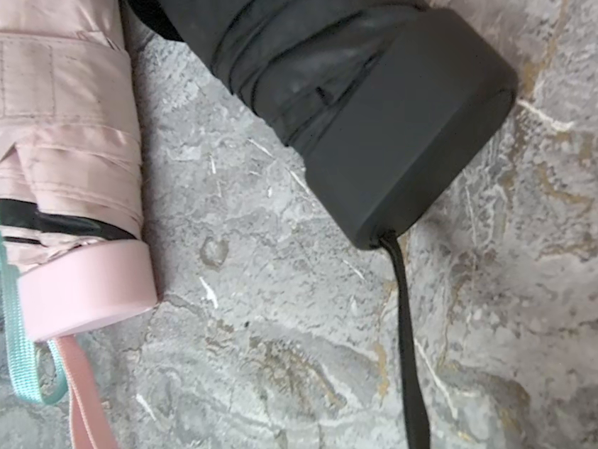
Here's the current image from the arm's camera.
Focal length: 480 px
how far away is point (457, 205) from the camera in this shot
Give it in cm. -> 12.1 centimeters
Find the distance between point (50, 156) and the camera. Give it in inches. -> 7.6 inches
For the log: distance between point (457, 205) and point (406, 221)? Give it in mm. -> 15 millimeters
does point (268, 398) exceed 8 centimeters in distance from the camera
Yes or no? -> yes
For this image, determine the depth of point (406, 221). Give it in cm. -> 11.9 centimeters
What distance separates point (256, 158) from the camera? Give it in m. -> 0.172 meters
